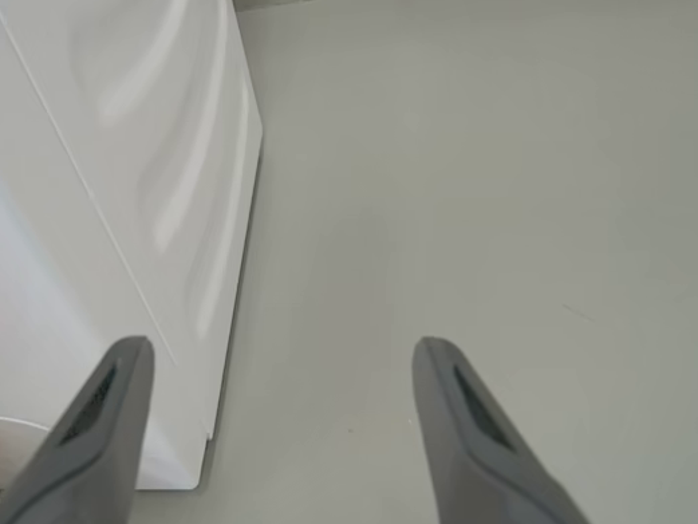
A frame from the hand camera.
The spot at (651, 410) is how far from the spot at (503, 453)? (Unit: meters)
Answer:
Best guess: 0.464 m.
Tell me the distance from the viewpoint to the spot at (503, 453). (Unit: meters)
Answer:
Close to 0.085 m.
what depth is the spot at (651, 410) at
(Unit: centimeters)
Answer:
The spot at (651, 410) sits about 49.6 cm away.
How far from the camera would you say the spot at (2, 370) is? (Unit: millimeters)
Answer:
The camera is 343 mm from the spot at (2, 370).
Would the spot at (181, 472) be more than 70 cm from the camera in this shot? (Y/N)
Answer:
N.
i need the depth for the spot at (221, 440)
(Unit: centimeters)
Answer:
Depth: 51.6 cm.
